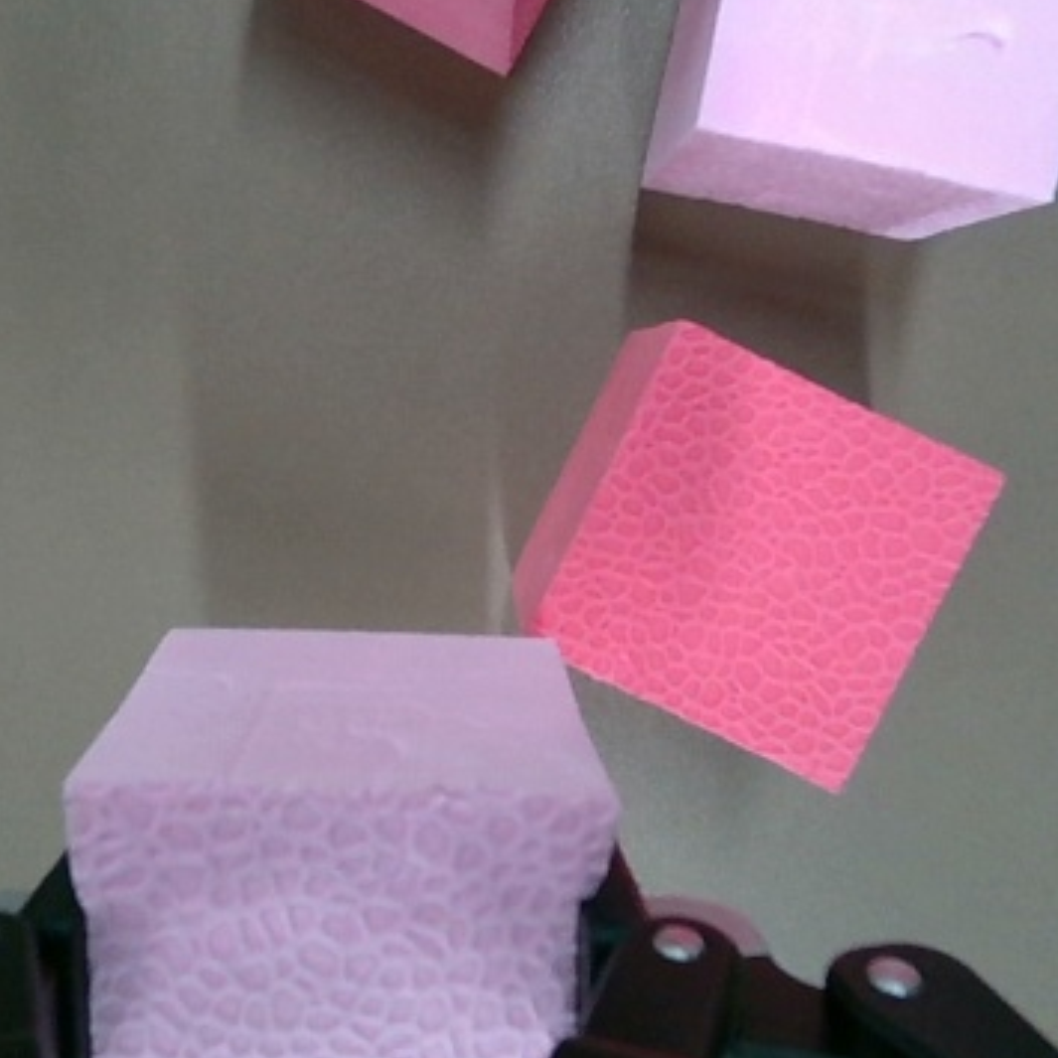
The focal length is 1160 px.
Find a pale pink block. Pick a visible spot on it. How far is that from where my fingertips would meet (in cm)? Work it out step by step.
Where the fingertips would meet: pixel (354, 879), depth ≈ 16.4 cm
Pale pink block: pixel (341, 838), depth ≈ 12.4 cm
Ahead = object depth − fingertip depth = 12.4 − 16.4 = -4.0 cm
Right of the fingertips ≈ 0.1 cm
Down from the fingertips ≈ -1.9 cm
Straight-line distance = √(ahead² + right² + down²) = √((-4.0)² + 0.1² + (-1.9)²) = 4.4 cm
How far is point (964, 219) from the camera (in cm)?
21.3
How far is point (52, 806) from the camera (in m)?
0.261
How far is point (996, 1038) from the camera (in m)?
0.099
